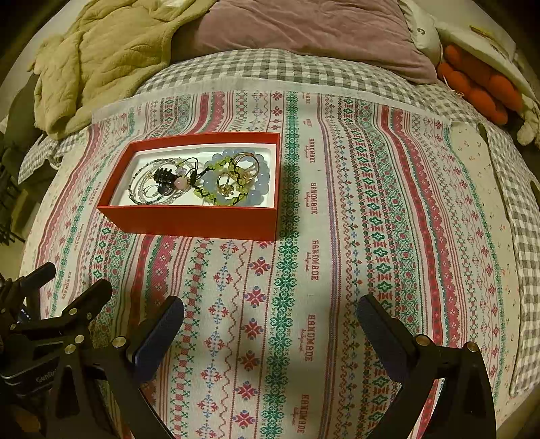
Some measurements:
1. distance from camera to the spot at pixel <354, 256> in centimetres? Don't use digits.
eighteen centimetres
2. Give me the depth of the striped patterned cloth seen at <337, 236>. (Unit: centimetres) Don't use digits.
twenty centimetres
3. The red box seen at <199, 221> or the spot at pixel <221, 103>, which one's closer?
the red box seen at <199, 221>
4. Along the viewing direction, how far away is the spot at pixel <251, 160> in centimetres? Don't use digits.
nineteen centimetres
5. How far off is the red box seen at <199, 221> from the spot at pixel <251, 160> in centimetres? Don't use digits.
eight centimetres
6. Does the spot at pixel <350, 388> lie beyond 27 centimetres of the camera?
no
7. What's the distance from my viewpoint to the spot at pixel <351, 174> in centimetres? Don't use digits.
twenty-three centimetres
